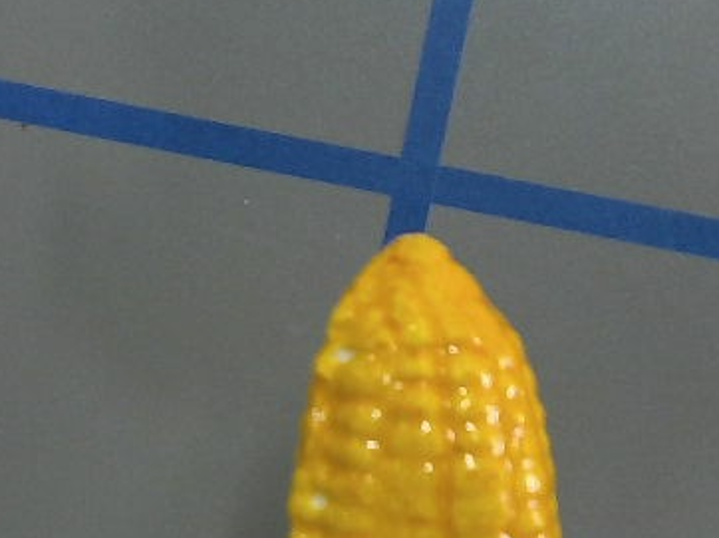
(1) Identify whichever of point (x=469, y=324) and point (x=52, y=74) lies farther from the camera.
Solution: point (x=52, y=74)
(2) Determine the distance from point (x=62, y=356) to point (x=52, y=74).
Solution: 74 millimetres
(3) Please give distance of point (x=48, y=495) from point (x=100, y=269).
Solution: 60 millimetres
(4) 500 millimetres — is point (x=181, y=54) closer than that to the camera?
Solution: yep
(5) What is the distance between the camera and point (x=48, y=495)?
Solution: 238 millimetres
